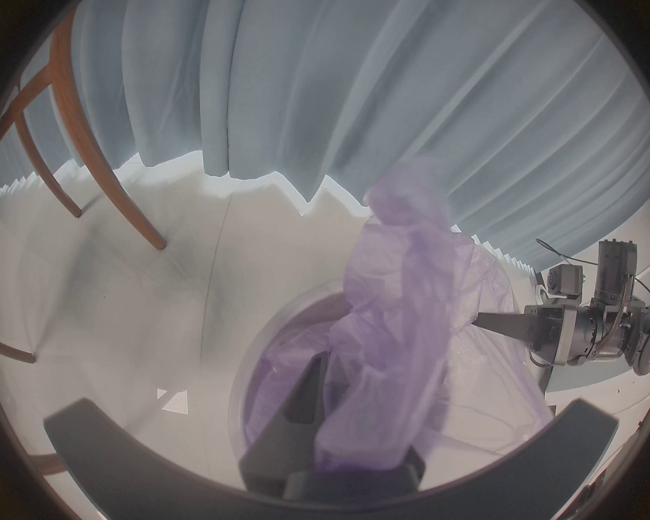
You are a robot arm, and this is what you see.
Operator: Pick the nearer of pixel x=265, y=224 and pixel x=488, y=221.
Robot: pixel x=265, y=224
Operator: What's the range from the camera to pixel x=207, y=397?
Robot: 23.4 cm
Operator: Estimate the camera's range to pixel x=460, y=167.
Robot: 37.0 cm
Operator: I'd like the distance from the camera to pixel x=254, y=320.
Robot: 32.3 cm
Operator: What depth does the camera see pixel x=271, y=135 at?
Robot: 32.6 cm
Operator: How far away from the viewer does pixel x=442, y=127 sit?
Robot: 32.4 cm
